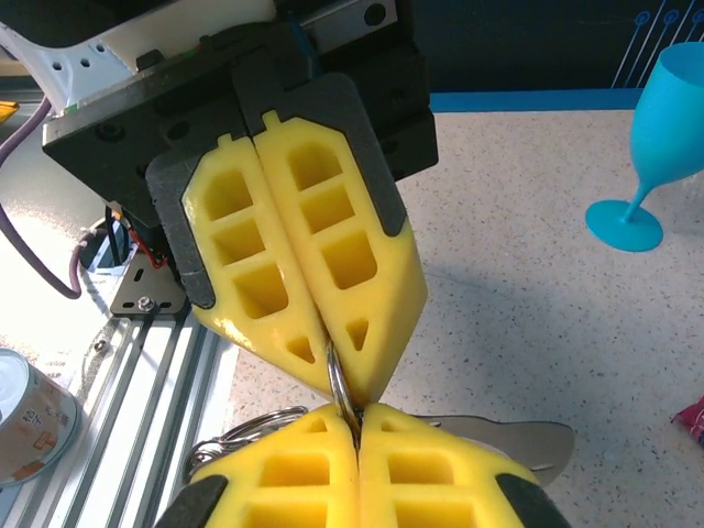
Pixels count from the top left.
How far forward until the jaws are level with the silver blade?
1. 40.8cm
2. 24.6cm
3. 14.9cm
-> 3. 14.9cm
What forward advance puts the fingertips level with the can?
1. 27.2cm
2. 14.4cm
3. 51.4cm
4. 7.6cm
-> 2. 14.4cm
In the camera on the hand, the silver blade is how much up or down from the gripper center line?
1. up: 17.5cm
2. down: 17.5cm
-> 2. down: 17.5cm
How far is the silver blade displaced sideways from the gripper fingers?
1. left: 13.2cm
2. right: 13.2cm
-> 2. right: 13.2cm
